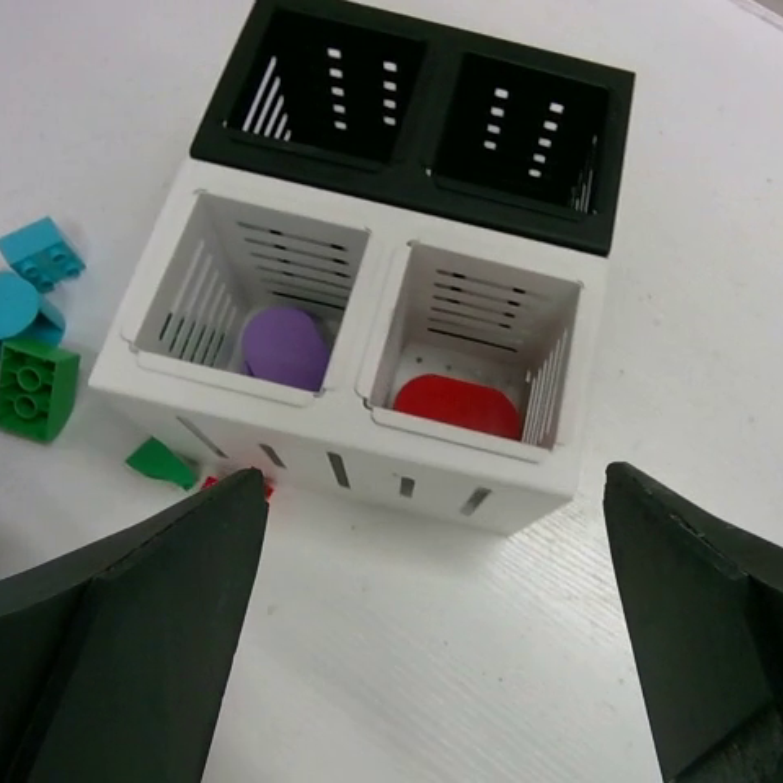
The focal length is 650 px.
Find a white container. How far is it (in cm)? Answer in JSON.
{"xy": [418, 294], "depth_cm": 31.2}
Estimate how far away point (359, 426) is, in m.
0.244
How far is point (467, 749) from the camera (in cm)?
32.7
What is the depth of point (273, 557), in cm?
34.8
